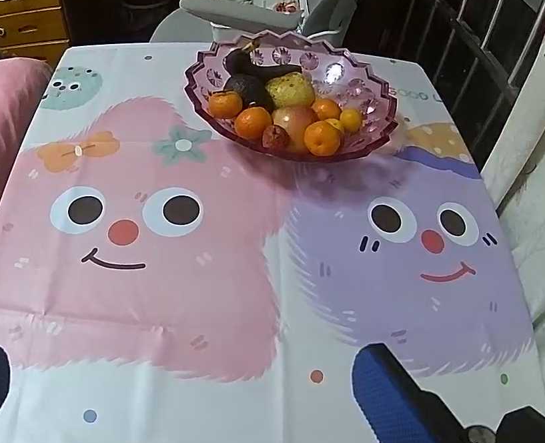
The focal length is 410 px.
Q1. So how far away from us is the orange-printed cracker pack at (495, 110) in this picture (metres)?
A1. orange-printed cracker pack not visible

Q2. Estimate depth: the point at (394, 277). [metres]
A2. 0.45 m

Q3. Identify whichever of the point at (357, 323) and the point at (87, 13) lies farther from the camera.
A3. the point at (87, 13)

